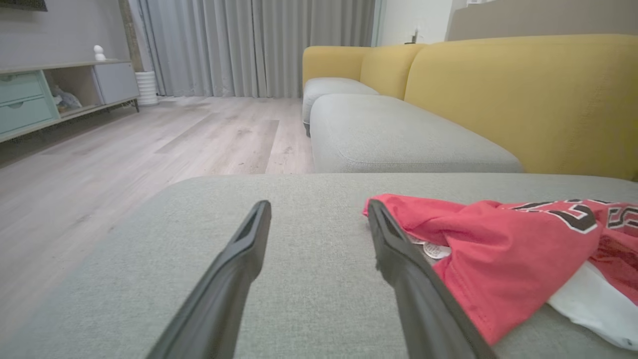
Operator: How far back from the lens is the spot at (140, 60)? Spell it out.
Robot: one hundred three inches
Operator: How far off is the garment near (498, 259) from whoever took this picture? Spell it out.
Robot: eight inches
Operator: Is the gap between the camera and the spot at (239, 297) smaller than 4 inches?
Robot: yes
Operator: So how far away from us is the spot at (169, 33) in this picture? Spell it out.
Robot: one hundred twenty inches
Operator: Camera-to-spot at (375, 214) range? Spell it out.
Robot: four inches
Operator: I want to know how far the spot at (151, 16) is from the camera. Spell it out.
Robot: one hundred sixteen inches
